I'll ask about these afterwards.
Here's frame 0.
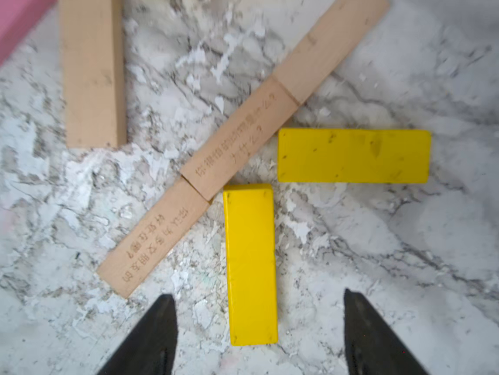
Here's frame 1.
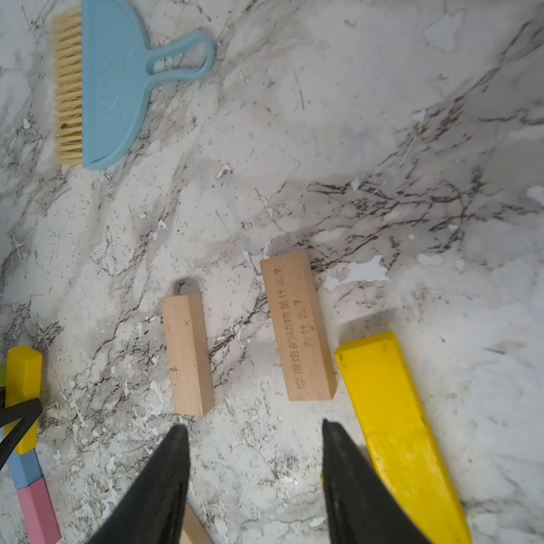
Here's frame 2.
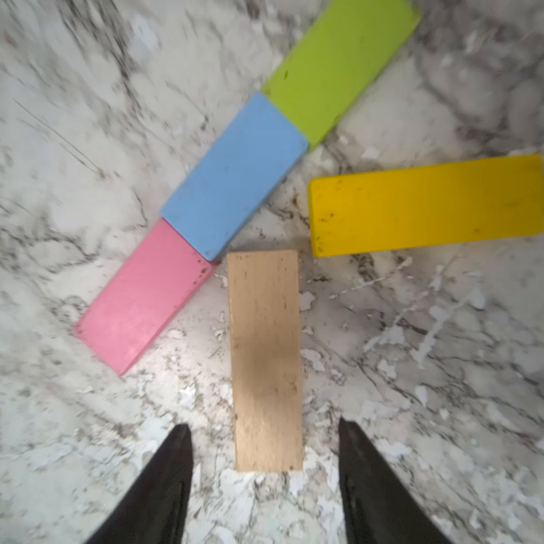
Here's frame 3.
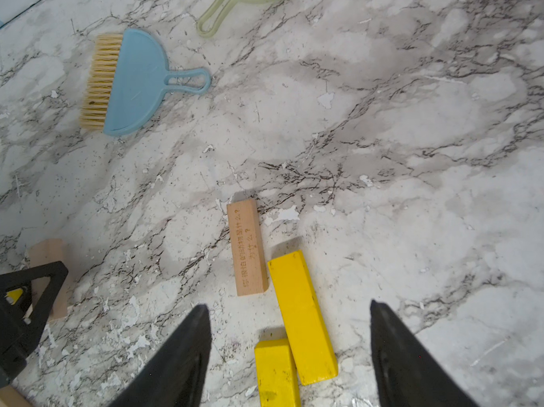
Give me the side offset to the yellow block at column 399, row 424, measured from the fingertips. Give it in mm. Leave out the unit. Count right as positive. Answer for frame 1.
71
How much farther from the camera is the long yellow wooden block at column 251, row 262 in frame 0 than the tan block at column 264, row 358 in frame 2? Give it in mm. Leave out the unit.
51
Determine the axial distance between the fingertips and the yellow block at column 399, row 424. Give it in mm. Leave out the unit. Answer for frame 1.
37
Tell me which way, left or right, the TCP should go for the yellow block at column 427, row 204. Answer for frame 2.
right
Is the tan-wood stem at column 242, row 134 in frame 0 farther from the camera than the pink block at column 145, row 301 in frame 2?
Yes.
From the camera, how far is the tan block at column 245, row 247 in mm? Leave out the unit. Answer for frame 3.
234
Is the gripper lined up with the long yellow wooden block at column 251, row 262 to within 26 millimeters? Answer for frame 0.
No.
